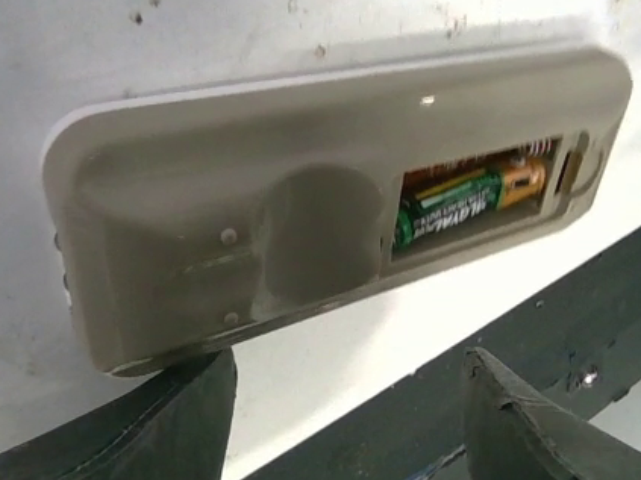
Range to point <567, 462>?
1. 4.1 cm 2. 7.7 cm 3. 14.4 cm 4. 2.2 cm
Answer: 2.
How far does the remote control at <244, 236> lie from the point of view of this shot?
1. 11.7 cm 2. 6.0 cm 3. 3.1 cm 4. 1.6 cm
Answer: 1.
Camera-wise, the green-and-gold battery at <472, 194> or point <179, 50>, which is closer?
1. the green-and-gold battery at <472, 194> 2. point <179, 50>
Answer: 2.
